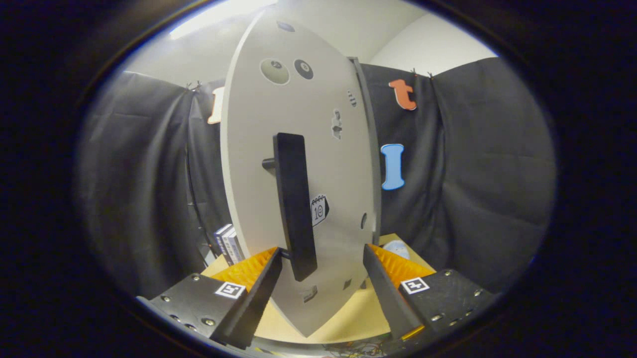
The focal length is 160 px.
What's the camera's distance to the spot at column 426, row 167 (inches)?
36.7 inches
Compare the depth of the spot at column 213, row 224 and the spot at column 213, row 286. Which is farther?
The spot at column 213, row 224
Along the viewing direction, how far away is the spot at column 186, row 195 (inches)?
30.1 inches
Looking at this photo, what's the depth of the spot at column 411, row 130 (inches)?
35.2 inches
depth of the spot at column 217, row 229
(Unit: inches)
33.6 inches
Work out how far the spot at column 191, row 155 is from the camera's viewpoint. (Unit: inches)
29.7 inches
